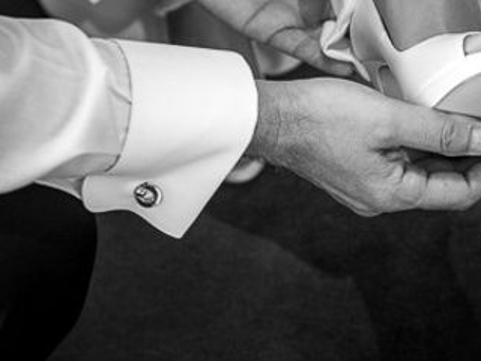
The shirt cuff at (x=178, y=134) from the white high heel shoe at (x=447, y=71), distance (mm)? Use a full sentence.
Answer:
The white high heel shoe at (x=447, y=71) lies at a distance from the shirt cuff at (x=178, y=134) of about 200 millimetres.
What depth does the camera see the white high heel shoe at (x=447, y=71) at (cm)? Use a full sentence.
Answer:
The white high heel shoe at (x=447, y=71) appears at a camera distance of 116.6 centimetres.
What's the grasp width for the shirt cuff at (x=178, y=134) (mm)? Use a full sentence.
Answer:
The breadth of the shirt cuff at (x=178, y=134) is about 78 millimetres.
